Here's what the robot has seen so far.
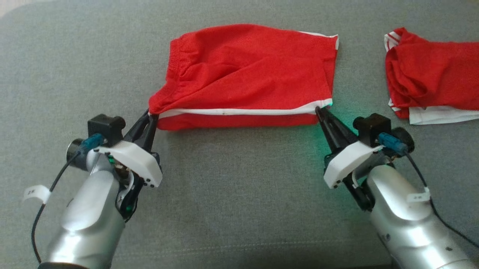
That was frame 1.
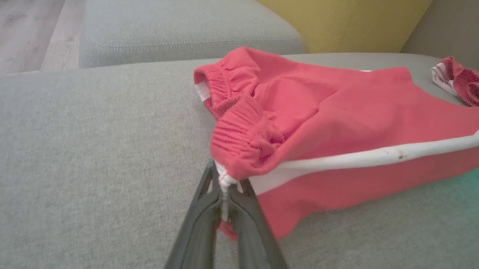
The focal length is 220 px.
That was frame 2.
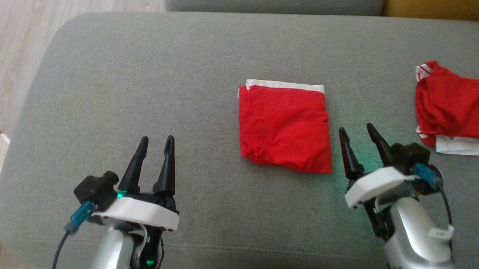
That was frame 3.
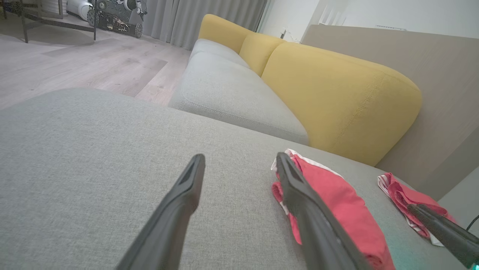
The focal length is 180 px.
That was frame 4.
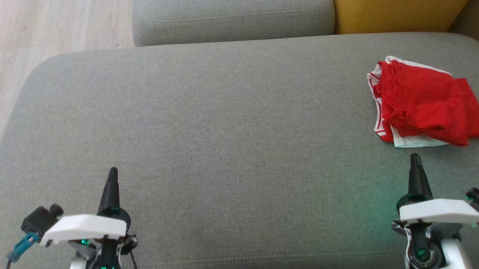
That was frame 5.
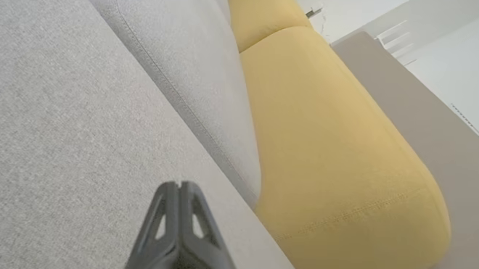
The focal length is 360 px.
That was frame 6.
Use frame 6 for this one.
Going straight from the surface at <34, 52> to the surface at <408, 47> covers 211 centimeters.
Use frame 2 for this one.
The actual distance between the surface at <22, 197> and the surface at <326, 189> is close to 20 centimeters.
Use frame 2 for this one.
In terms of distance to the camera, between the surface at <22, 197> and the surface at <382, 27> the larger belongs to the surface at <382, 27>.
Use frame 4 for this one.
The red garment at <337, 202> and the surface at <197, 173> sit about 25 centimeters from each other.
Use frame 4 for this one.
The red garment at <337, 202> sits 26 centimeters from the camera.
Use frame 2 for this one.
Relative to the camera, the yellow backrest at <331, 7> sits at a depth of 59 centimeters.
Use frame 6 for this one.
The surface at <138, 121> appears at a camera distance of 33 centimeters.
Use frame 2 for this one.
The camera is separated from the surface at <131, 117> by 20 centimeters.
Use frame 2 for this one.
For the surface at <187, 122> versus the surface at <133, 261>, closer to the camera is the surface at <133, 261>.
